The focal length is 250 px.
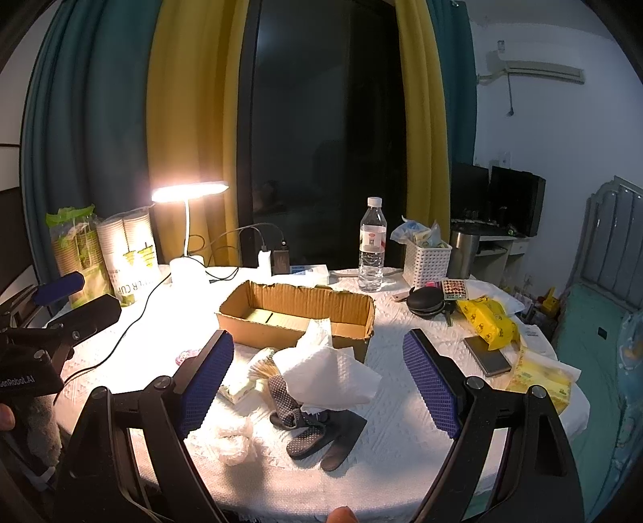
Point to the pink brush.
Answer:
(187,355)

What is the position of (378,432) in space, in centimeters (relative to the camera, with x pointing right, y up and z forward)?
(7.7, -21.6, 25.5)

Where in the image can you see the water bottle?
[373, 246]

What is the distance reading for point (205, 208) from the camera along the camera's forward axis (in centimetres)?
71.6

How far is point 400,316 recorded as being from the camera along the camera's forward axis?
1.631 feet

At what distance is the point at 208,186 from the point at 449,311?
1.853ft

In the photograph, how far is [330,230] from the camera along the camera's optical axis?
1121 mm

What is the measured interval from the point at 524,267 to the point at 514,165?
0.84 meters

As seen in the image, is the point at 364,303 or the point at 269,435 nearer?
the point at 269,435

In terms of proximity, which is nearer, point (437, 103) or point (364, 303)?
point (364, 303)

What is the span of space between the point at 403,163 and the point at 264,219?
0.70 m

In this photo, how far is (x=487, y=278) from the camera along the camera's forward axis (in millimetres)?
1435

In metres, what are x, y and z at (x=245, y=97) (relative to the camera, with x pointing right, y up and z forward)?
(-0.279, 0.635, 0.771)

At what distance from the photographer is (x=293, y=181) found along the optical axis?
0.98 metres

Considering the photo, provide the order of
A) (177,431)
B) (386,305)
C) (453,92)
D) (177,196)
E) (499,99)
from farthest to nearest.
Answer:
(499,99) → (453,92) → (386,305) → (177,196) → (177,431)

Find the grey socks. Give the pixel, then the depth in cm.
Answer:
(306,423), 25.8 cm

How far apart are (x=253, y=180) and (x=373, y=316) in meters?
0.76

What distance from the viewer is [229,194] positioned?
2.358ft

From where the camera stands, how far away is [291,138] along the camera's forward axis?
0.92 m

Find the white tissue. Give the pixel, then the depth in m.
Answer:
(328, 372), 0.257 m

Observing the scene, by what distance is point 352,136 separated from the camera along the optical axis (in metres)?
1.01
